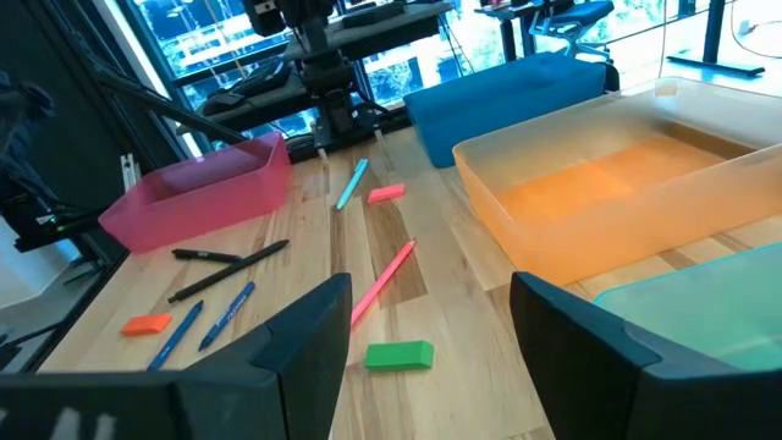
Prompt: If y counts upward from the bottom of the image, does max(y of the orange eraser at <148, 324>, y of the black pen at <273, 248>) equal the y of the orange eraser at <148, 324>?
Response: no

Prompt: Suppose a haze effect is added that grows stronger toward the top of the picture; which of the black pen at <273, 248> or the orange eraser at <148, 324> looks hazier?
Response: the black pen

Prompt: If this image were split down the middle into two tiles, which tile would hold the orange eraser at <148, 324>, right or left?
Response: left

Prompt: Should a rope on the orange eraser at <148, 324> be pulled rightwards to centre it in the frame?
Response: yes

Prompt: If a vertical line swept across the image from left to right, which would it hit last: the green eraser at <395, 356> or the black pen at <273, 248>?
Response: the green eraser

